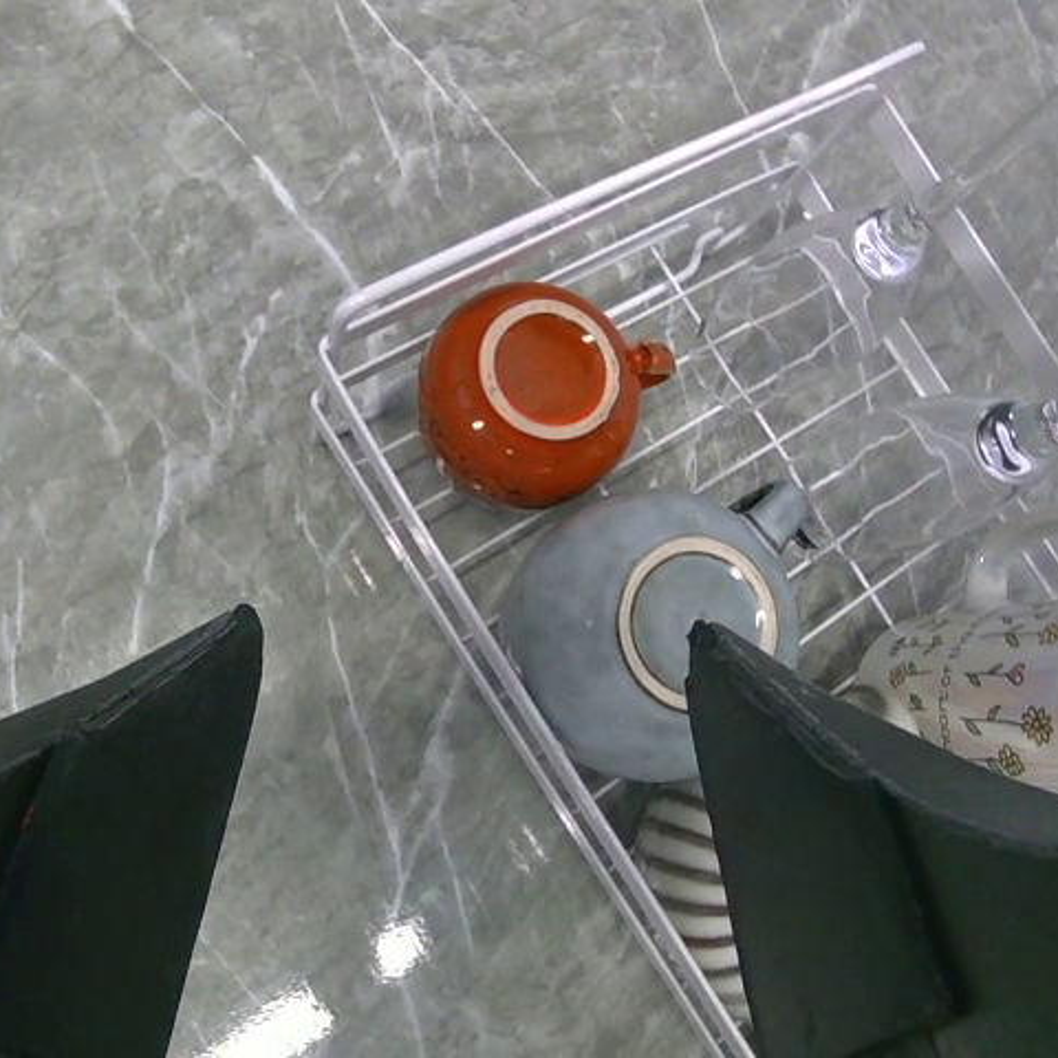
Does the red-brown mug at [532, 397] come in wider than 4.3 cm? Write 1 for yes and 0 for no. 1
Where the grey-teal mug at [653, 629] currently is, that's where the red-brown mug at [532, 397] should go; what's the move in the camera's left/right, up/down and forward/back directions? 4 cm to the right, 7 cm down, 4 cm back
